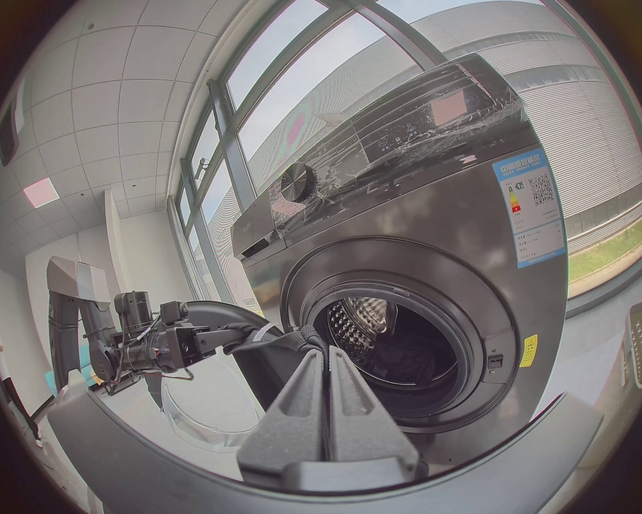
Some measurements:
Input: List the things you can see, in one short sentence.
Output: I can see a washing machine, gripper jaws, a robot arm, large windows, a tiled ceiling and a building outside.
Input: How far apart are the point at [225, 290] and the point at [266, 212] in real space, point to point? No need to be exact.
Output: about 247 centimeters
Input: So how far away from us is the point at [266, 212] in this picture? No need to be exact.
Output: about 31 centimeters
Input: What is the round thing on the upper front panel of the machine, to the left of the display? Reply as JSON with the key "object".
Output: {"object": "control knob"}
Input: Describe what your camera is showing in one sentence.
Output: A dark grey front-loading washing machine with its drum opening exposed stands by large windows, with gripper jaws in the foreground and another robot arm at the left.
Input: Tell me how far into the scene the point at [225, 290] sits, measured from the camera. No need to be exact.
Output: about 233 centimeters
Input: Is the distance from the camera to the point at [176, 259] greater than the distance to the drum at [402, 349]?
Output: yes
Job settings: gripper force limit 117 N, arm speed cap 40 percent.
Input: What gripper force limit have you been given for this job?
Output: 117 N
